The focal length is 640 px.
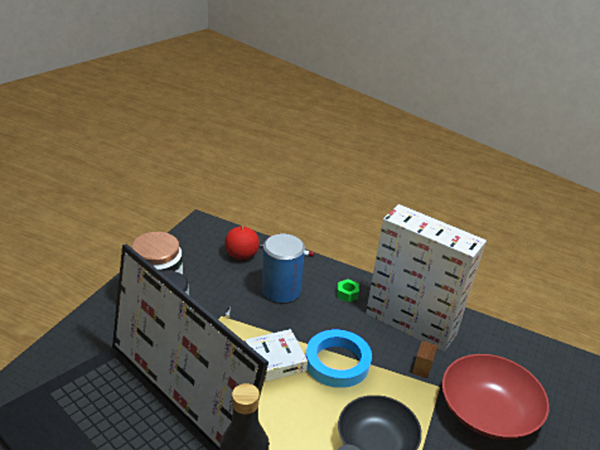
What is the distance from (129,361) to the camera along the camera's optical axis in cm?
102.1

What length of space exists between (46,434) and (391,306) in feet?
1.934

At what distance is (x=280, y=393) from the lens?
1.004m

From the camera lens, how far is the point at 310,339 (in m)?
1.074

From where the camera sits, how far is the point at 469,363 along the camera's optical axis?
104.1 centimetres

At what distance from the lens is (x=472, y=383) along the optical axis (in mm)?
1035

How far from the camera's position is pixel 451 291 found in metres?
1.034

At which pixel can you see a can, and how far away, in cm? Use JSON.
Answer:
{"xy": [282, 267], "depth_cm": 112.8}

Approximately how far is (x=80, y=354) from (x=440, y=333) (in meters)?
0.604

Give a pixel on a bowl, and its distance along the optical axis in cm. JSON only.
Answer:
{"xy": [494, 396], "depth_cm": 102.2}

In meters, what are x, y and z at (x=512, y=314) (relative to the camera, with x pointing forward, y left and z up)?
(2.416, -0.819, -0.347)

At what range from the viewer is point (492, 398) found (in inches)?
40.05

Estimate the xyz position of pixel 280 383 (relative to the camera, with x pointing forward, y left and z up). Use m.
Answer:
(1.021, 0.031, -0.258)

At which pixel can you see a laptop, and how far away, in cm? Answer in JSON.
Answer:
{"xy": [134, 417], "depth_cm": 93.4}

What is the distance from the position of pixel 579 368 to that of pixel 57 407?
0.863m

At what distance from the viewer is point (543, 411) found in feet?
3.149

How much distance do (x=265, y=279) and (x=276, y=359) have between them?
0.183 metres
